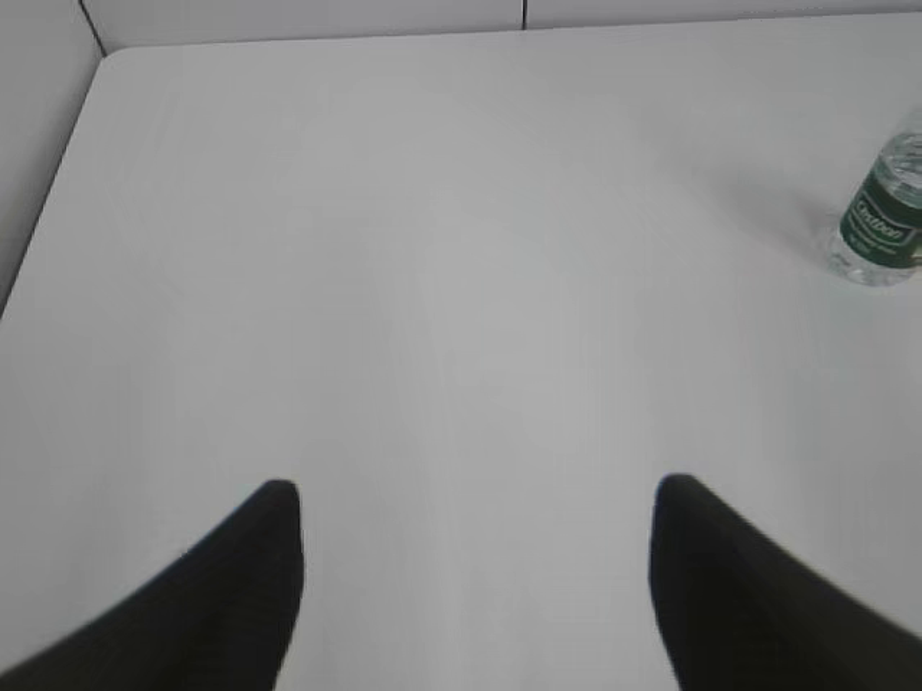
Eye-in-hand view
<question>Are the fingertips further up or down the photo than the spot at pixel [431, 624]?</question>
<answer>up</answer>
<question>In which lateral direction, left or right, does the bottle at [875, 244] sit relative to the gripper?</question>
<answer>right</answer>
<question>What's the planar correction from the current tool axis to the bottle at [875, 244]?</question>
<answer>right by 265mm, down by 44mm</answer>
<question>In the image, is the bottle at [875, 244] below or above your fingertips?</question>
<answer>above</answer>
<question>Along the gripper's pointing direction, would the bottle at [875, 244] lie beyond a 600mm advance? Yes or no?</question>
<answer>no</answer>
